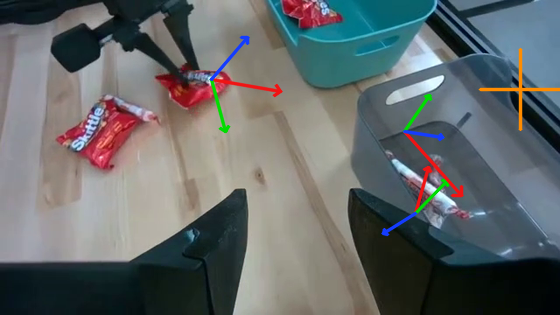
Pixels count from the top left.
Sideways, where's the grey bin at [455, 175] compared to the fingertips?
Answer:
Right: 0.157 metres.
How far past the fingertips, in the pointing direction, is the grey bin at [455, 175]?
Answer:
Roughly 0.149 metres.
